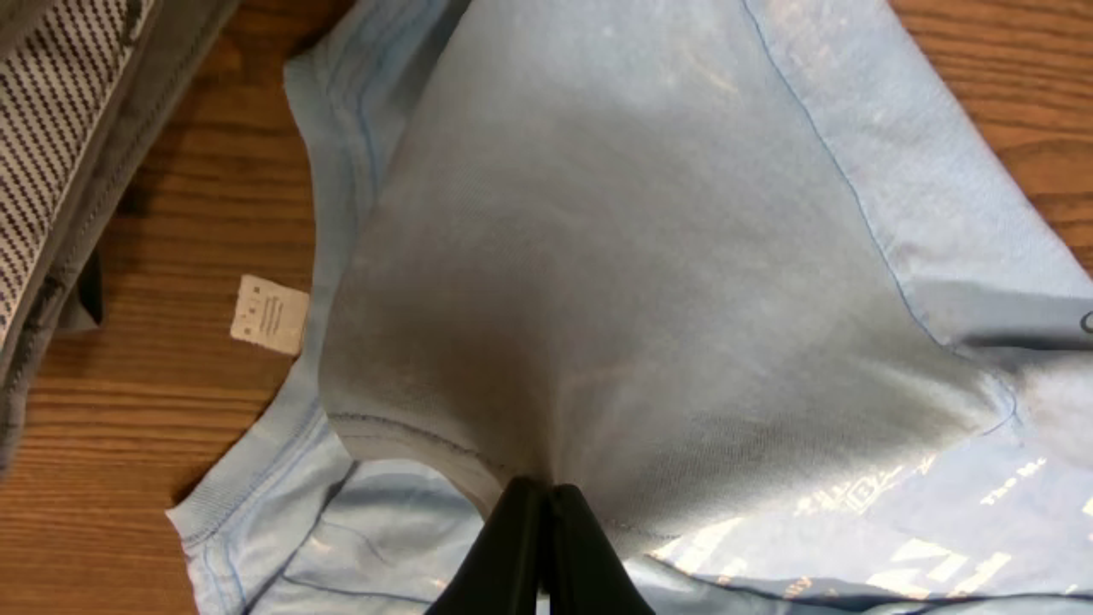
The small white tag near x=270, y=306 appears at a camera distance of 0.20 m.
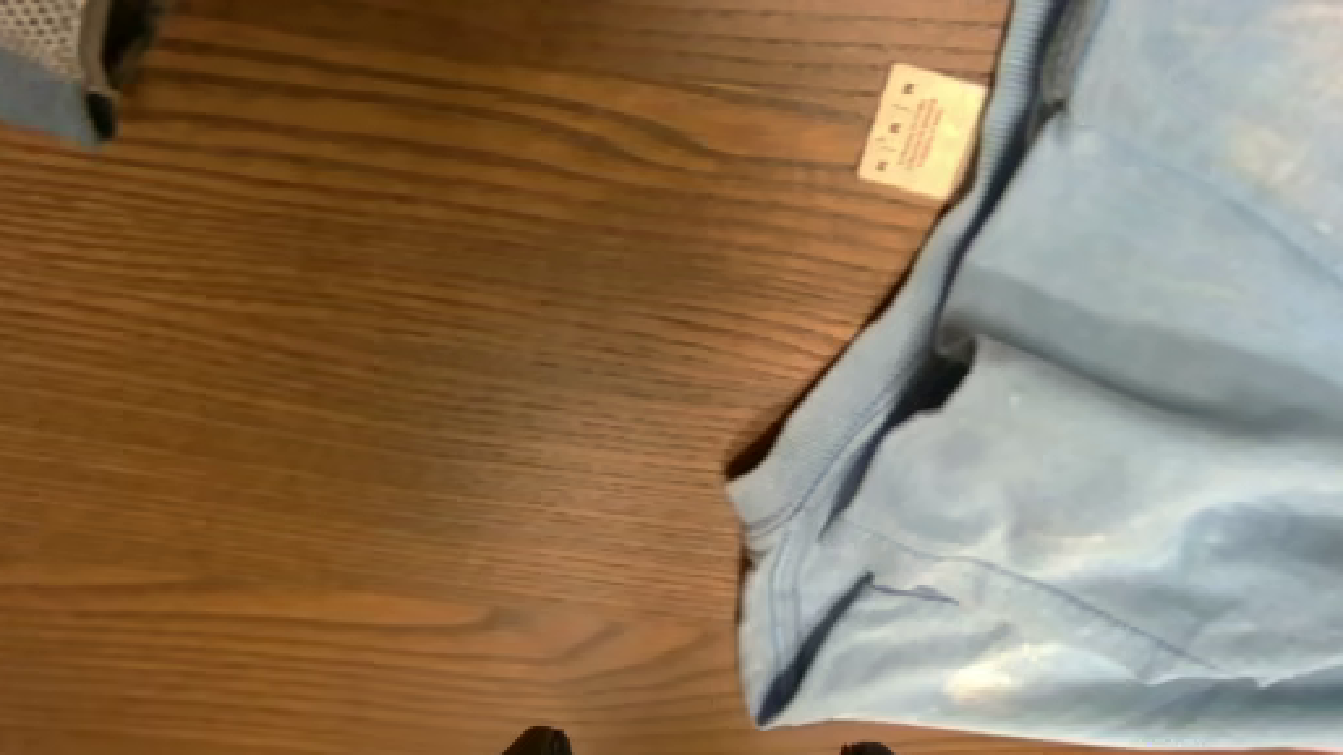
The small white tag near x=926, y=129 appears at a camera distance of 0.20 m.
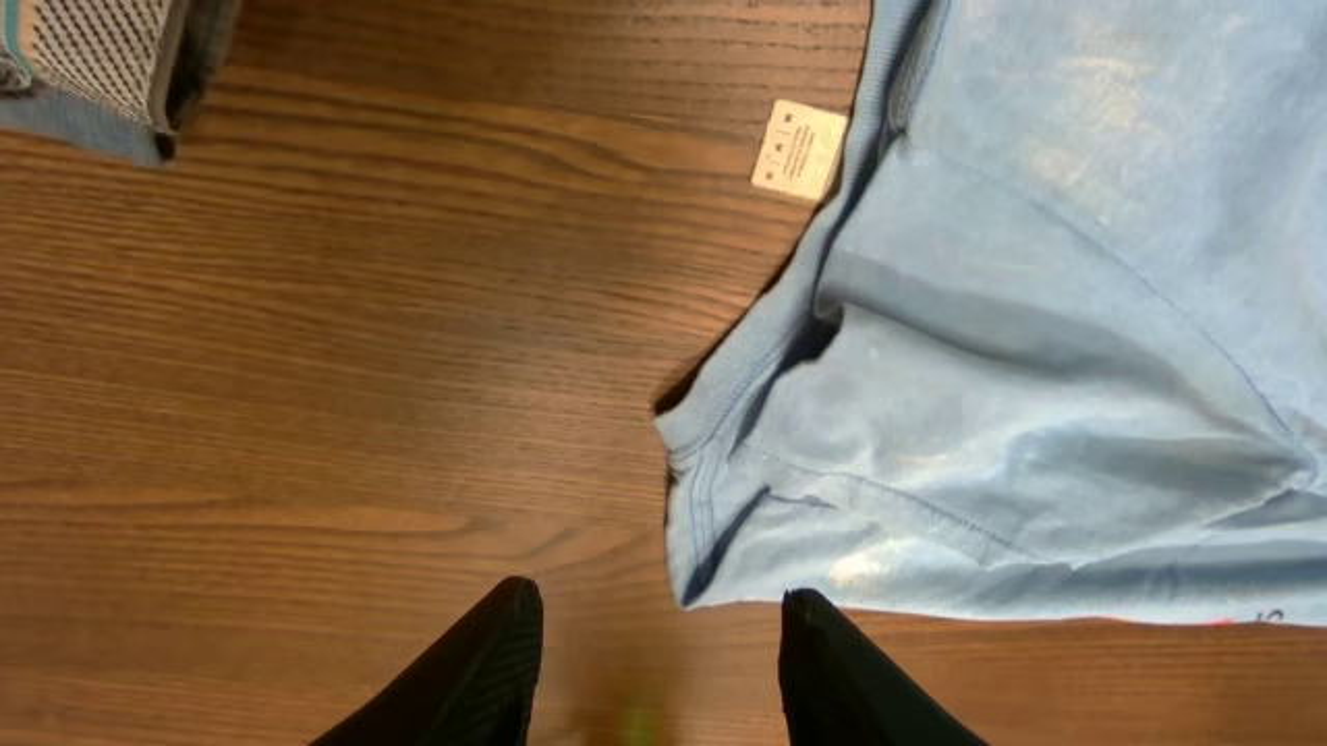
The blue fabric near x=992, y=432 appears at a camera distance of 0.26 m.
